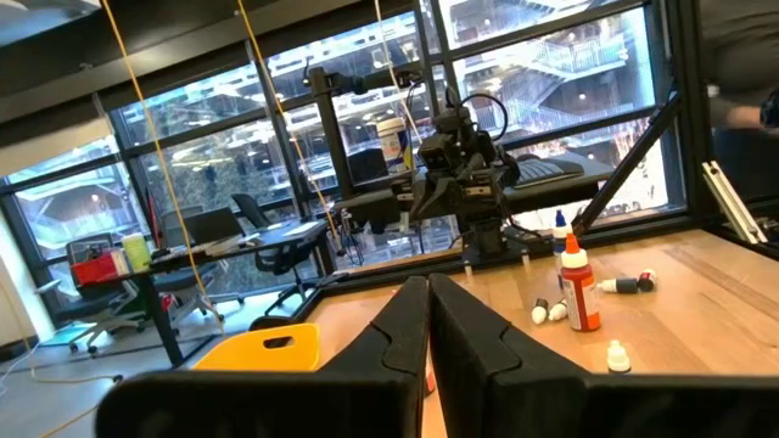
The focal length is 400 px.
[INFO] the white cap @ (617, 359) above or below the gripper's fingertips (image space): below
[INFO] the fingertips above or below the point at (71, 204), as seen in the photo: below
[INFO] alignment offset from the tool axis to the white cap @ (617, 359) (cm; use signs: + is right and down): [21.4, 20.7]
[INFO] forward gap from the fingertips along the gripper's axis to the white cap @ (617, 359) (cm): 22.4
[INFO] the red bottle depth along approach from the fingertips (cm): 31.0
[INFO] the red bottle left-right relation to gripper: right
